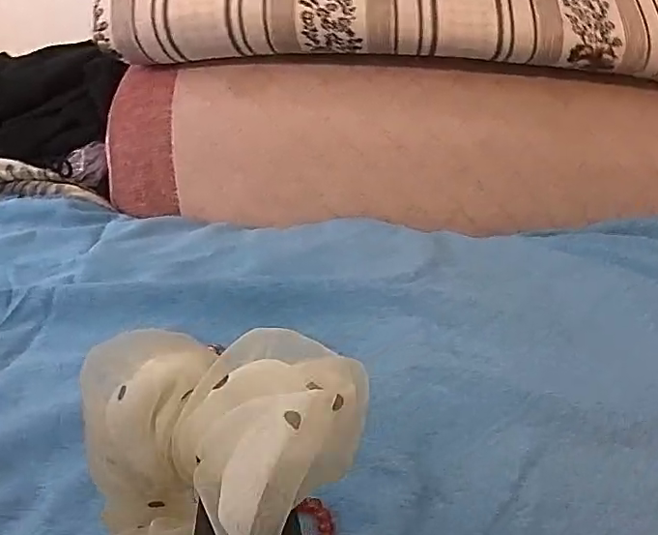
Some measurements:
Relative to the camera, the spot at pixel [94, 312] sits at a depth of 42.9 cm.
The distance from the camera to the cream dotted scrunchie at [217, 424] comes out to 12.1 cm.
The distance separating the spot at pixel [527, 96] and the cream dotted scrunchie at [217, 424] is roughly 58.8 cm.
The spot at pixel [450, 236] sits 58.7 cm from the camera.
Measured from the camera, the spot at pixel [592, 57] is 55.4 cm away.
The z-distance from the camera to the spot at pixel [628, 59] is 55.1 cm.
